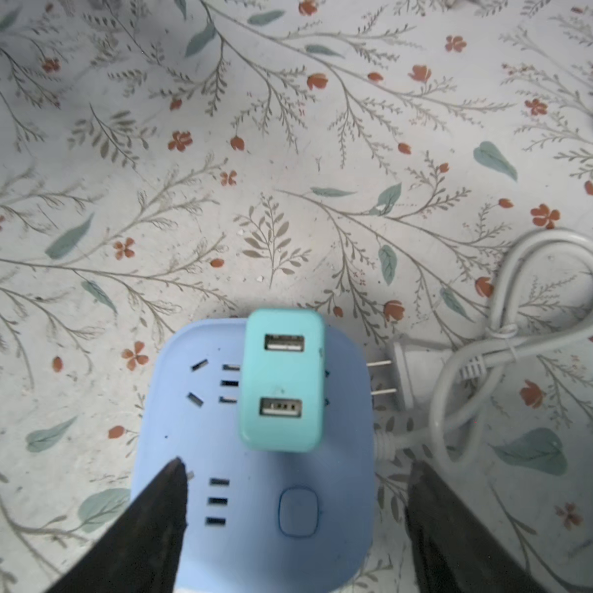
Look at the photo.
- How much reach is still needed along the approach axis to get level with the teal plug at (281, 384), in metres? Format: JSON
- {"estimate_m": 0.017}
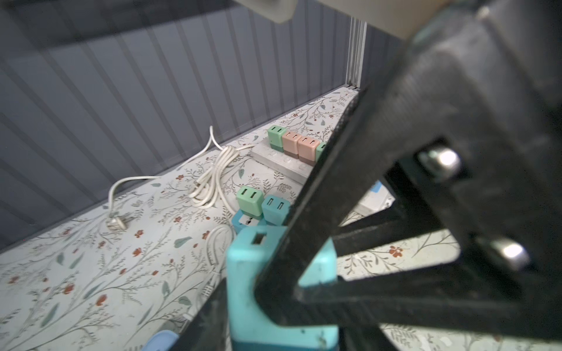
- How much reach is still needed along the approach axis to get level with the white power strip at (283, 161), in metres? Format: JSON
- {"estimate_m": 0.337}
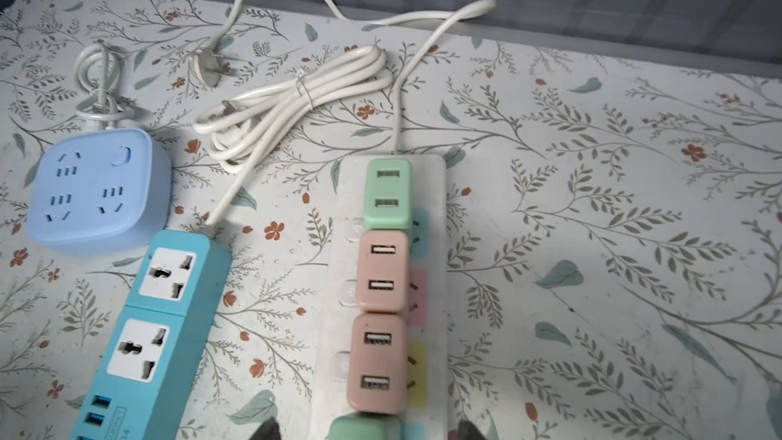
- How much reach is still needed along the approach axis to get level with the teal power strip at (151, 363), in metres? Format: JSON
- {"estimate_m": 0.096}
